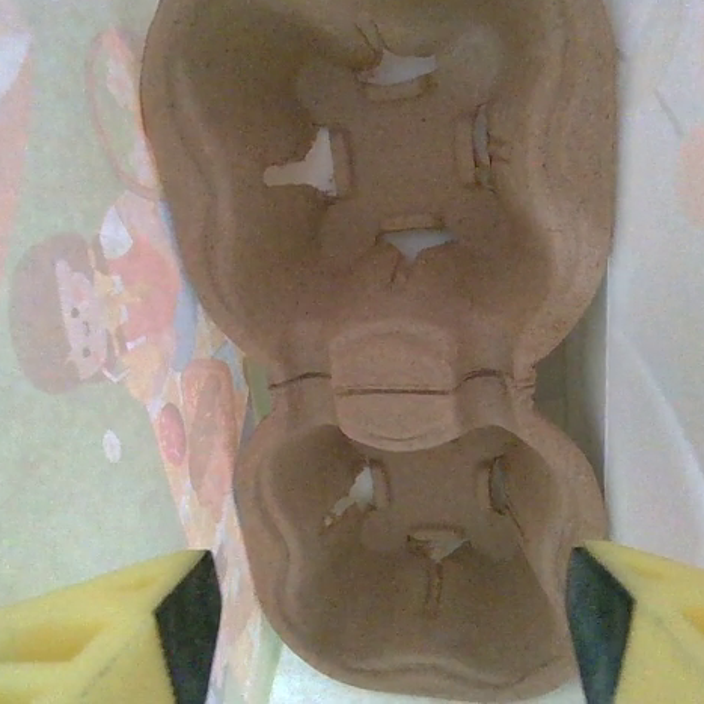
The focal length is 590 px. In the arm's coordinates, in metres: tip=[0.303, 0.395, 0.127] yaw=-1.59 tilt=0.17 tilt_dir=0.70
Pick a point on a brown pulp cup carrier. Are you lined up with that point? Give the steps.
Brown pulp cup carrier: pixel (379, 252)
Spot straight below the gripper: (416, 418)
Gap right in the picture ≈ -0.013 m
Gap up in the picture ≈ 0.037 m
Picture right, in the arm's axes = (cos(yaw), sin(yaw)) = (cos(-1.59), sin(-1.59)) = (-0.019, -1.000)
Picture up, in the arm's axes = (-sin(yaw), cos(yaw)) = (1.000, -0.019)
Move = gap right * picture right + gap up * picture up = -0.013 * (-0.019, -1.000) + 0.037 * (1.000, -0.019) = (0.037, 0.012) m
Goal = tip + move = (0.303, 0.395) + (0.037, 0.012) = (0.340, 0.407) m
Distance to move = sqrt(0.037^2 + 0.012^2) = 0.039 m
Lined up (within 0.02 m)? 0.039 >= 0.02, so no
